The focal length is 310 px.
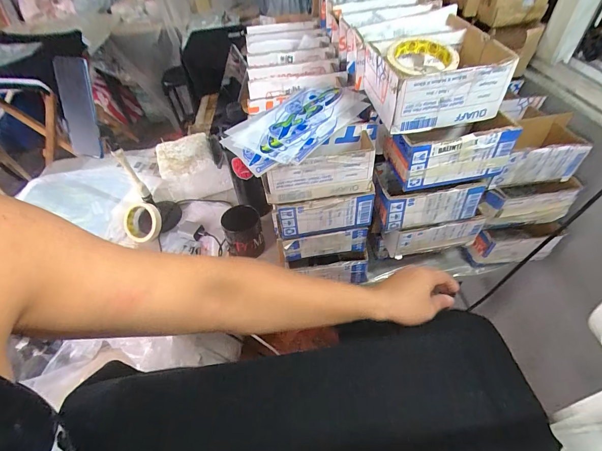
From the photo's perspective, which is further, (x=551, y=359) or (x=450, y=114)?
(x=551, y=359)

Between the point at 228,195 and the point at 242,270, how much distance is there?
54.2 centimetres

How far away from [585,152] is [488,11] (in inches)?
12.55

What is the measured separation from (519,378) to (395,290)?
177 millimetres

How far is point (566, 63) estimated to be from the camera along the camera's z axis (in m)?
0.596

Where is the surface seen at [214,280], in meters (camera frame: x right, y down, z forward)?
(-0.093, 0.059, 0.339)

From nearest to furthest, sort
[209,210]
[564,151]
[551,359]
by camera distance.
[564,151] < [551,359] < [209,210]

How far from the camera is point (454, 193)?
1.554 feet

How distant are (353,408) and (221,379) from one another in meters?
0.177

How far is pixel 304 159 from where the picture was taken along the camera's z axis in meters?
0.399

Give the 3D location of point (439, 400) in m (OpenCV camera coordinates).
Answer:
(0.165, 0.210, 0.376)

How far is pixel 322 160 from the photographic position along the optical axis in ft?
1.328

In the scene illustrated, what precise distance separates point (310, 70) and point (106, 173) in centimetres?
71.0

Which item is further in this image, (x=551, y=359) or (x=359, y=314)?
(x=551, y=359)

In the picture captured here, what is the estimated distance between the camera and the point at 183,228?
779 mm

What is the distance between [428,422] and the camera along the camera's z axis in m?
0.367

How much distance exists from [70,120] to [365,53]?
1.813 ft

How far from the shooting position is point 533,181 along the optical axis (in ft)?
1.800

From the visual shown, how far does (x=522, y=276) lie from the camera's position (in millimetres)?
691

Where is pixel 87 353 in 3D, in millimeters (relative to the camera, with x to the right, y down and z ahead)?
(-669, 402, 982)

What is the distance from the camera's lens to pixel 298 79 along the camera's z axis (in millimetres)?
577

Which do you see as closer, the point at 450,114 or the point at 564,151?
the point at 450,114

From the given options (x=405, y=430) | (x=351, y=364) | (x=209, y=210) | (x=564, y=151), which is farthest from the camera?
(x=209, y=210)
